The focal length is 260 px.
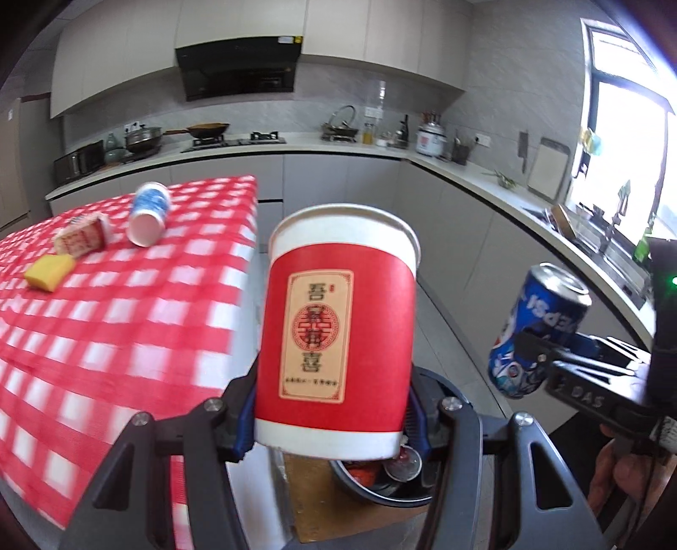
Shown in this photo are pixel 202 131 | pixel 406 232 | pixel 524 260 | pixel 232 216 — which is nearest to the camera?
pixel 406 232

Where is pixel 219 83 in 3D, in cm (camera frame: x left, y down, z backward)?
(85.7, -158.2, -139.5)

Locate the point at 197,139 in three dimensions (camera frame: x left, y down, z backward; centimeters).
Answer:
(99.4, -110.8, -151.0)

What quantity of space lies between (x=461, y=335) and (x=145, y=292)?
4.953 feet

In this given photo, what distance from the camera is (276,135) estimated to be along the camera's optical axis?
1.621 metres

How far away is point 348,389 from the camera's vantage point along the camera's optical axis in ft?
0.237

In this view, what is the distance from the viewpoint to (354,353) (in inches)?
2.99

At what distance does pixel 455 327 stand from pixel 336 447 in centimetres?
155.1

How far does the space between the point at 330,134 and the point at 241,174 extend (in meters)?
0.771

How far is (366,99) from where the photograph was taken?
1.810 m

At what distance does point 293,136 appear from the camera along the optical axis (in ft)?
5.948

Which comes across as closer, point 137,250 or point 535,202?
point 137,250

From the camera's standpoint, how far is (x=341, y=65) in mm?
1539

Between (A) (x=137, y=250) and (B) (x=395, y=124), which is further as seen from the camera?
(B) (x=395, y=124)

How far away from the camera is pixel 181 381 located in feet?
0.502

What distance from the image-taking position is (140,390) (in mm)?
139

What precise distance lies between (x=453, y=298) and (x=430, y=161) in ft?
2.996

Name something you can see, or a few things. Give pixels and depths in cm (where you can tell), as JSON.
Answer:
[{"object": "trash bin", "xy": [377, 487]}, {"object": "tipped blue-white cup", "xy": [148, 214], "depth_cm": 26.9}, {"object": "small red carton", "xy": [83, 241]}, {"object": "yellow sponge", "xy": [49, 273]}, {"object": "upright red paper cup", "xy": [339, 330], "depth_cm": 7.8}, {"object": "red checked table", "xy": [106, 305]}]
